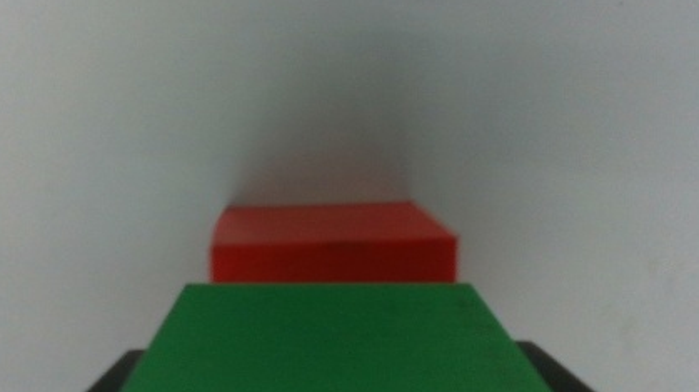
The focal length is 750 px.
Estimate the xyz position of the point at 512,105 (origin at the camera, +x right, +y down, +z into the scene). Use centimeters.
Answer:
(4.2, -2.3, 19.9)

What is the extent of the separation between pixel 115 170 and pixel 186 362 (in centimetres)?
9.5

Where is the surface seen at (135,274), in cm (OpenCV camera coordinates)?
(-5.5, 2.0, 19.1)

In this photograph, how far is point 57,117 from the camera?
0.598 feet

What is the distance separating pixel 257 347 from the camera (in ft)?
0.360

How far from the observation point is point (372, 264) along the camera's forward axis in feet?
0.541

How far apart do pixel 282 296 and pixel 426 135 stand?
0.254 feet

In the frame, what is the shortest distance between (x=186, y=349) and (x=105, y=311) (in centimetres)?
9.3

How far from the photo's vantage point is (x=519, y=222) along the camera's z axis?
203mm

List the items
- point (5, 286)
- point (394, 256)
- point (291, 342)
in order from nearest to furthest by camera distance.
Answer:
point (291, 342) < point (394, 256) < point (5, 286)

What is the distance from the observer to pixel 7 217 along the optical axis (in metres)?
0.185

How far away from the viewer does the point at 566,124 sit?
0.659 ft

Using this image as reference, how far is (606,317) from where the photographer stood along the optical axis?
8.25 inches

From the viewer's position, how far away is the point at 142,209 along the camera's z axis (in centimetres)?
18.8

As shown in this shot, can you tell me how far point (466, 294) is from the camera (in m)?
0.143

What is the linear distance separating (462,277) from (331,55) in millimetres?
68

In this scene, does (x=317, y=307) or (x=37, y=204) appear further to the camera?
(x=37, y=204)

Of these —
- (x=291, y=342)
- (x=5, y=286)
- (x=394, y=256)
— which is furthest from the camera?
(x=5, y=286)

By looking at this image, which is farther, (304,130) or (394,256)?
(304,130)

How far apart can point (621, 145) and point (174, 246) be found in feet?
0.391

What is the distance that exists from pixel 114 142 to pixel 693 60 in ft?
0.488

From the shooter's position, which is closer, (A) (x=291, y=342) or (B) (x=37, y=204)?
(A) (x=291, y=342)

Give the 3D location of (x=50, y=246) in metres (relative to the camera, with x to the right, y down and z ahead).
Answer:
(-0.076, 0.013, 0.187)
